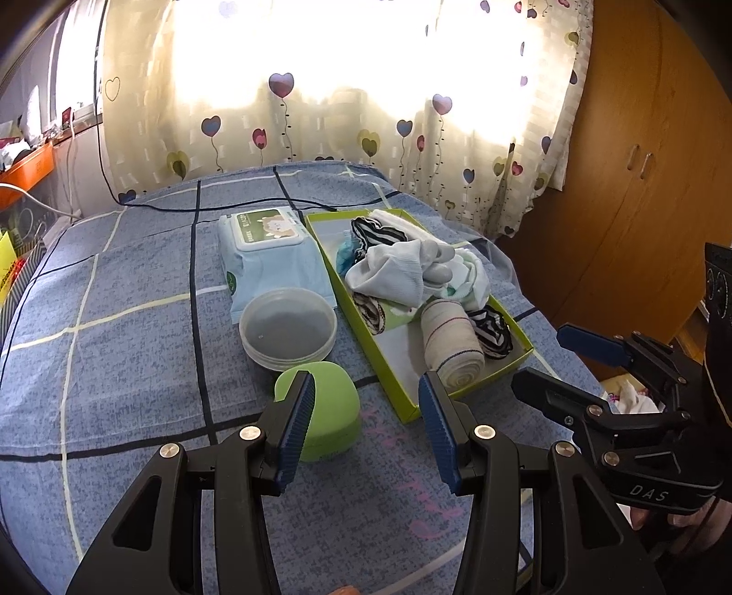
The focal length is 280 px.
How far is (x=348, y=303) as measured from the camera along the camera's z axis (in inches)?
10.06

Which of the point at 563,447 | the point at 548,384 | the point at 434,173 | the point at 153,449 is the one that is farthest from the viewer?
the point at 434,173

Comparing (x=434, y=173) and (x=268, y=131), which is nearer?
(x=268, y=131)

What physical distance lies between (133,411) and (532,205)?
3.733 ft

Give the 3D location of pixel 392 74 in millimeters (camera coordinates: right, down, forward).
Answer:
(69, -567, 510)

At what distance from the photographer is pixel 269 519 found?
0.140 meters

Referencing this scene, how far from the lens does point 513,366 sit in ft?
0.788

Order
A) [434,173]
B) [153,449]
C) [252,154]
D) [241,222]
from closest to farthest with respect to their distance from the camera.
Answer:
1. [153,449]
2. [241,222]
3. [252,154]
4. [434,173]

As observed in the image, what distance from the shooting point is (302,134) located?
555mm

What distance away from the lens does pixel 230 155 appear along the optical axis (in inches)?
19.60

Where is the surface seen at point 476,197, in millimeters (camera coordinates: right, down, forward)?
(370, -360, 827)

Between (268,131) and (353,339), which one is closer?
(353,339)

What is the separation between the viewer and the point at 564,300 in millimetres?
836

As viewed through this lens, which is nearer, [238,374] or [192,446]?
[192,446]

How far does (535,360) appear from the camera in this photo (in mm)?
272

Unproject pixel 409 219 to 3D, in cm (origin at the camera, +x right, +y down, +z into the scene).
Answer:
(6.8, -12.9, 40.0)

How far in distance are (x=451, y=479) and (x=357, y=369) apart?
172 mm

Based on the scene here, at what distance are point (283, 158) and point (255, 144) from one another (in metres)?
0.092

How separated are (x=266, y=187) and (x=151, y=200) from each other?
0.244 metres

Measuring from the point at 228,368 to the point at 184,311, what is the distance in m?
0.091

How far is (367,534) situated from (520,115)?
1044 mm

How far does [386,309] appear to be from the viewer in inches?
9.97

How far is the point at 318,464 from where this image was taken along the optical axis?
176 mm
